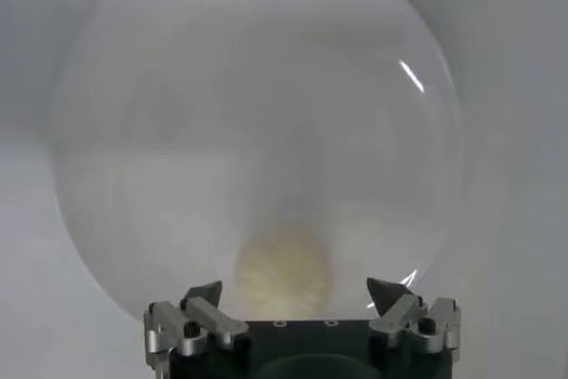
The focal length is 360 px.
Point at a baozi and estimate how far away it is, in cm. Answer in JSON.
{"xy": [282, 271], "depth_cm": 30.2}
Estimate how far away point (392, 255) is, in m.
0.313
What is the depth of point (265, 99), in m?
0.276
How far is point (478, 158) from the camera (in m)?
0.321
